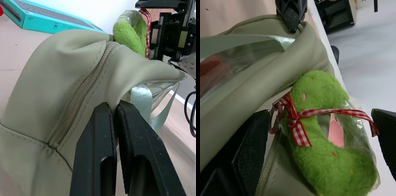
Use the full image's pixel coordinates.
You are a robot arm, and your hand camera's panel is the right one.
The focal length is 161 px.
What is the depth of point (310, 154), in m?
0.09
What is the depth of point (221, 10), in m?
0.25
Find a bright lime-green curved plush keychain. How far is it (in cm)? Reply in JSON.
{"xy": [330, 150], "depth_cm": 8.8}
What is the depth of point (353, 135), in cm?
9.1
